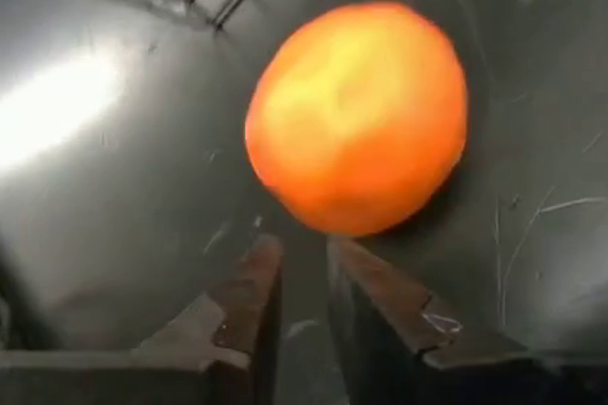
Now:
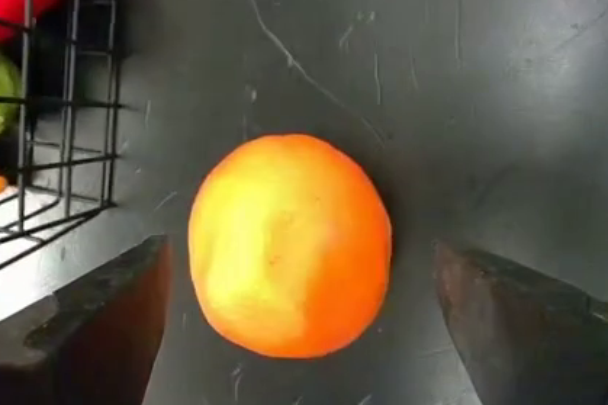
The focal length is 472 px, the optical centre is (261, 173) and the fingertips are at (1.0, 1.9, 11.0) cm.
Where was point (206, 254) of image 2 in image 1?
[287, 64]
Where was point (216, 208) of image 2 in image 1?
[317, 34]
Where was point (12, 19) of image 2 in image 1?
out of view
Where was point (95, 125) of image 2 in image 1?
out of view
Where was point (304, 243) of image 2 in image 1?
[381, 91]
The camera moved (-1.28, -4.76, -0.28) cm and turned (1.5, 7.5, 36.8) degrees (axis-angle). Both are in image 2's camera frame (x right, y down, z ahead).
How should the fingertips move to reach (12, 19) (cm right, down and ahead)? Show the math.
In image 1: out of view, so can't triangulate
Depth ≈ 20.5 cm
Right of the camera = (x - centre x) * depth / focal length = (12 - 261) * 20.5 / 472 = -10.8 cm
Down from the camera = (y - centre y) * depth / focal length = (19 - 173) * 20.5 / 472 = -6.7 cm
From the fingertips = (right, down, depth) - fingertips = (-10.8, -6.7, 20.5) - (1.0, 1.9, 11.0) = (-11.8, -8.6, 9.5) cm
Between the fingers? no
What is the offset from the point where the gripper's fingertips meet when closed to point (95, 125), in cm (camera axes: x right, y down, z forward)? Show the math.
In image 1: out of view, so can't triangulate
Depth ≈ 23.9 cm
Right of the camera = (x - centre x) * depth / focal length = (95 - 261) * 23.9 / 472 = -8.4 cm
Down from the camera = (y - centre y) * depth / focal length = (125 - 173) * 23.9 / 472 = -2.4 cm
From the fingertips = (right, down, depth) - fingertips = (-8.4, -2.4, 23.9) - (1.0, 1.9, 11.0) = (-9.4, -4.3, 12.9) cm
Between the fingers? no
